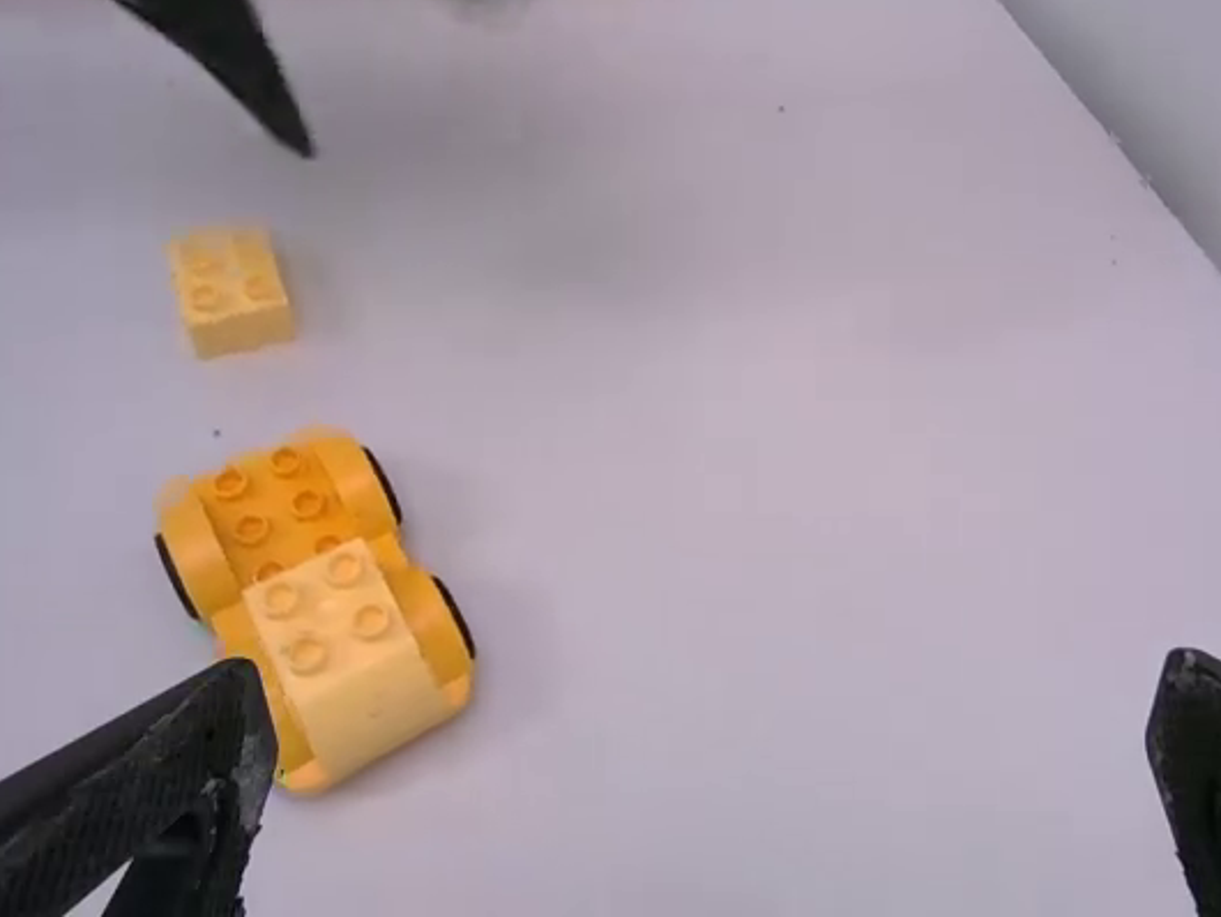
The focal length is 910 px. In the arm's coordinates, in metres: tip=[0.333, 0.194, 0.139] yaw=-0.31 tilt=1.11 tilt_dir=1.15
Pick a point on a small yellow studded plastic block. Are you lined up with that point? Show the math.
Small yellow studded plastic block: at (231, 289)
Going straight down, the gripper lands at: (575, 907)
Gap right in the image ≈ -0.129 m
Gap up in the image ≈ 0.173 m
Image right, in the arm's axes = (cos(yaw), sin(yaw)) = (cos(-0.31), sin(-0.31)) = (0.952, -0.305)
Image up, in the arm's axes = (-sin(yaw), cos(yaw)) = (0.305, 0.952)
Move = gap right × image right + gap up × image up = -0.129 × (0.952, -0.305) + 0.173 × (0.305, 0.952) = (-0.070, 0.204) m
Target = tip + move = (0.333, 0.194) + (-0.070, 0.204) = (0.263, 0.398) m
Distance to move = √((-0.070)² + 0.204²) = 0.216 m
Lined up (within 0.02 m)? 0.216 ≥ 0.02, so no
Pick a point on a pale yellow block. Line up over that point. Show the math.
Pale yellow block: at (337, 653)
Going straight down, the gripper lands at: (575, 907)
Gap right in the image ≈ -0.065 m
Gap up in the image ≈ 0.049 m
Image right, in the arm's axes = (cos(yaw), sin(yaw)) = (cos(-0.31), sin(-0.31)) = (0.952, -0.305)
Image up, in the arm's axes = (-sin(yaw), cos(yaw)) = (0.305, 0.952)
Move = gap right × image right + gap up × image up = -0.065 × (0.952, -0.305) + 0.049 × (0.305, 0.952) = (-0.047, 0.066) m
Target = tip + move = (0.333, 0.194) + (-0.047, 0.066) = (0.286, 0.260) m
Distance to move = √((-0.047)² + 0.066²) = 0.081 m
Lined up to begin with (within 0.02 m)? 0.081 ≥ 0.02, so no
